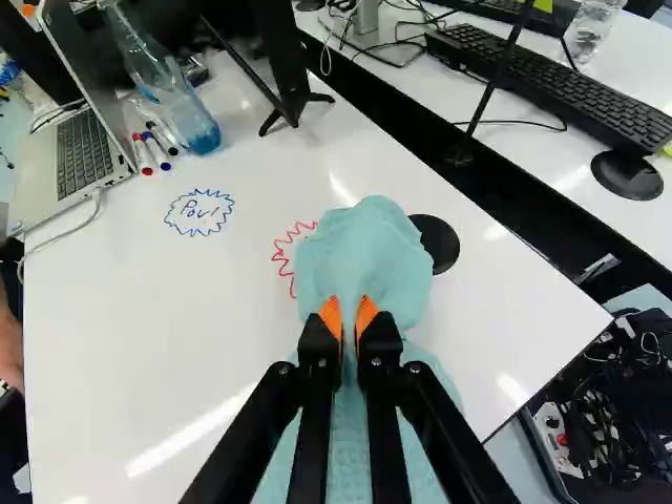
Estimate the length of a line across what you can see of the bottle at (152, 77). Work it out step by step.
Real span ≈ 6.4 cm
Edge pixels: (138, 87), (175, 62)
Apparent span = sqrt((175 - 138)^2 + (87 - 62)^2) = 45 px
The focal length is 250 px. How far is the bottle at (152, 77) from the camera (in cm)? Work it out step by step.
Distance = focal length * real span / apparent span = 250 * 6.4 / 45 = 35.6 cm
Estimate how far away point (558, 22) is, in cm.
46.9
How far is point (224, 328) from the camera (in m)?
0.293
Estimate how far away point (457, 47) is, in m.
0.449
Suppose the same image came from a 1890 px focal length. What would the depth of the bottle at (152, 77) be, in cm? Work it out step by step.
Distance = focal length * real span / apparent span = 1890 * 6.4 / 45 = 268.8 cm
